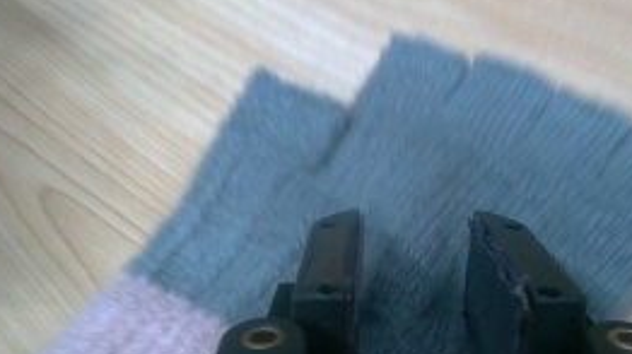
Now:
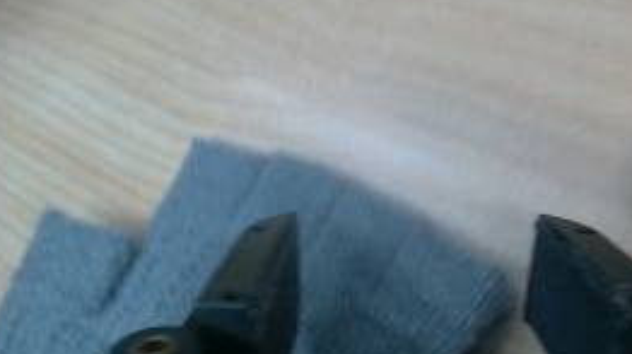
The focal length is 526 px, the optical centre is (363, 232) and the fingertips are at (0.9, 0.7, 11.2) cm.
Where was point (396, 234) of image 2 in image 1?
[621, 130]
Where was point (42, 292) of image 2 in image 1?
[257, 143]
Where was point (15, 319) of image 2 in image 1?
[229, 164]
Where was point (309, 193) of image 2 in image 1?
[521, 93]
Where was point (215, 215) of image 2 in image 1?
[427, 100]
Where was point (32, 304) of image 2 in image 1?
[247, 153]
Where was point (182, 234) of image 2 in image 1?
[395, 113]
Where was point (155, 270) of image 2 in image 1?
[374, 141]
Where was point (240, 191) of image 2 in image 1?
[449, 82]
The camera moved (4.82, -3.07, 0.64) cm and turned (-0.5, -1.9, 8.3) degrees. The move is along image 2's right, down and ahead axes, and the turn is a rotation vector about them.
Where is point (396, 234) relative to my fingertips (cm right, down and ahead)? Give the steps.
Same point in image 1: (621, 130)
Lens distortion: small
Without the rotation = (621, 130) rotated by (0.5, 1.9, -8.3) degrees = (625, 85)
Shift in x = 625 - 396 = 229 px
Pixels from centre = 625 - 363 = 262 px
Depth = (focal length * move right - pixels from centre * move ahead) / shift = (526 * 4.82 - 262 * 0.64) / 229 = (2535.32 - 167.68) / 229 = 2367.64 / 229 = 10.3 cm
Right of the camera = (x - centre x) * depth / focal length = (396 - 363) * 10.3 / 526 = 0.6 cm
Down from the camera = (y - centre y) * depth / focal length = (234 - 232) * 10.3 / 526 = 0.0 cm
Offset = (right, down, depth) - fingertips = (0.6, 0.0, 10.3) - (0.9, 0.7, 11.2) = (-0.3, -0.7, -0.9) cm
Between the fingers? yes
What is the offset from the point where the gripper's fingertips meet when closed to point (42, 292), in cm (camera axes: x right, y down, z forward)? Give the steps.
Same point in image 1: (257, 143)
Lens distortion: small
Without the rotation = (257, 143) rotated by (0.5, 1.9, -8.3) degrees = (263, 154)
Shift in x = 263 - 42 = 221 px
Pixels from centre = 263 - 363 = -100 px
Depth = (focal length * move right - pixels from centre * move ahead) / shift = (526 * 4.82 - (-100) * 0.64) / 221 = (2535.32 - (-64)) / 221 = 2599.32 / 221 = 11.8 cm
Right of the camera = (x - centre x) * depth / focal length = (42 - 363) * 11.8 / 526 = -7.2 cm
Down from the camera = (y - centre y) * depth / focal length = (292 - 232) * 11.8 / 526 = 1.3 cm
Offset = (right, down, depth) - fingertips = (-7.2, 1.3, 11.8) - (0.9, 0.7, 11.2) = (-8.1, 0.6, 0.6) cm
Between the fingers? no
